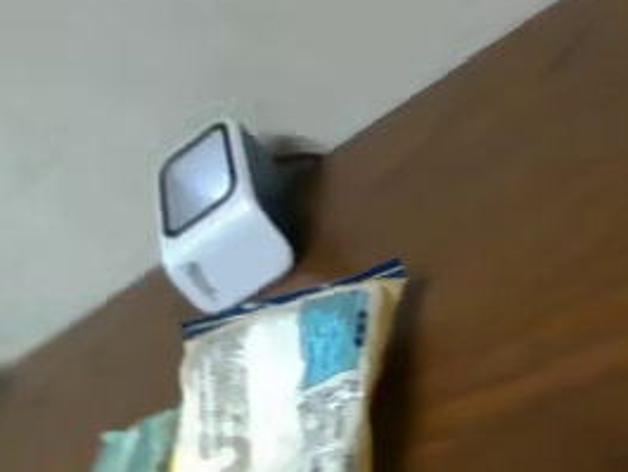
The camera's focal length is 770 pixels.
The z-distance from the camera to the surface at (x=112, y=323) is 718 millimetres.
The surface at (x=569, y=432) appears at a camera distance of 294 millimetres.
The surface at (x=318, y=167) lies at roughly 644 millimetres from the camera.
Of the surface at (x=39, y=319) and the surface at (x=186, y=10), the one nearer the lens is the surface at (x=186, y=10).
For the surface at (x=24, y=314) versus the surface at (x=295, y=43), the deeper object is the surface at (x=24, y=314).
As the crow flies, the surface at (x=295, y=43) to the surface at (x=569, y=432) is 401 millimetres.
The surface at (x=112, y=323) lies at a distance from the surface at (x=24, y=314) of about 134 millimetres.
